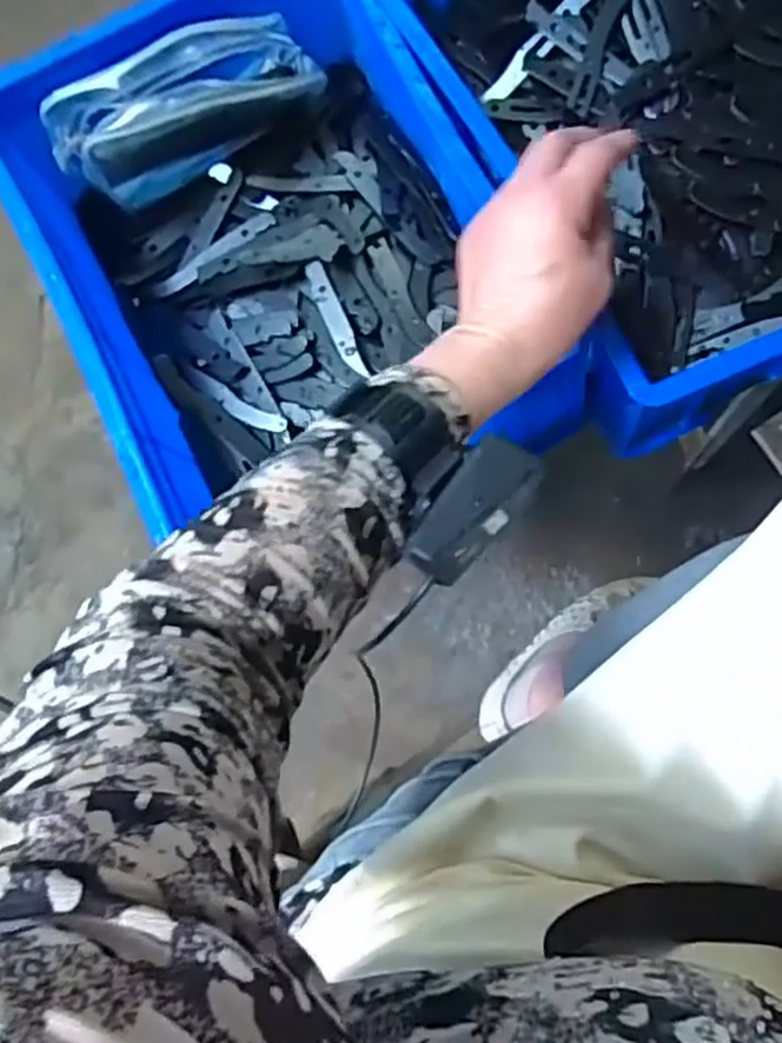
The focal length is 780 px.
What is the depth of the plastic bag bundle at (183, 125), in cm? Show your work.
Endpoints: (60, 170), (302, 48)
True size ≈ 20.3 cm
Size in pixels = √((302 − 60)² + (170 − 48)²) = 271 px
Distance from the camera = focal length × true size / size in pixels = 780 × 20.3 / 271 = 58.4 cm
